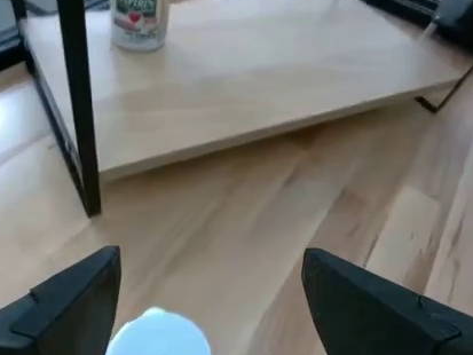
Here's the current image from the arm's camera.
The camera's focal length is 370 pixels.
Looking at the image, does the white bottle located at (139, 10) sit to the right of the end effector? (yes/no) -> no
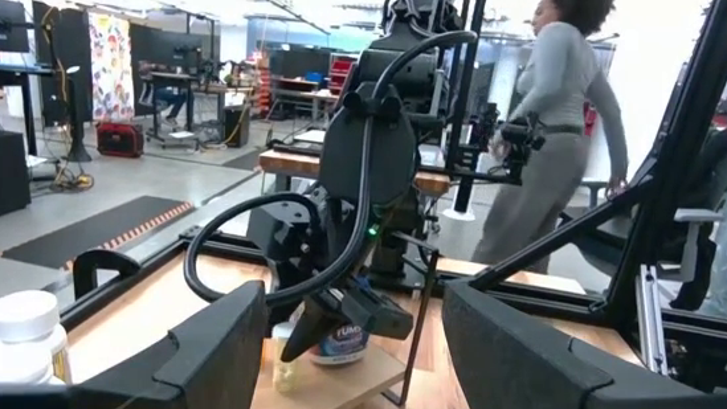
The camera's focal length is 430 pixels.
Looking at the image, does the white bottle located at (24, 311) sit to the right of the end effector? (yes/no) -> no
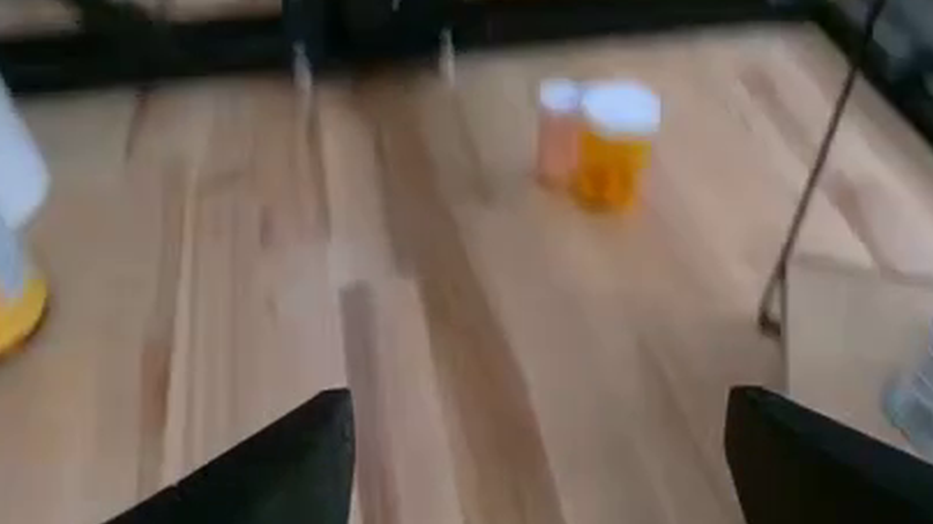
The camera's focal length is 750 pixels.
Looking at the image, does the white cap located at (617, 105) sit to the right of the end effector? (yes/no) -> yes
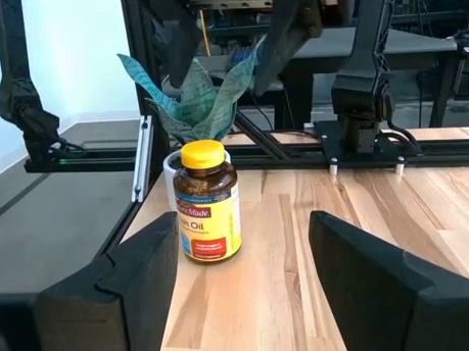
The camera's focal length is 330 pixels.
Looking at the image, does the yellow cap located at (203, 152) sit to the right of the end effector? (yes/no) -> no
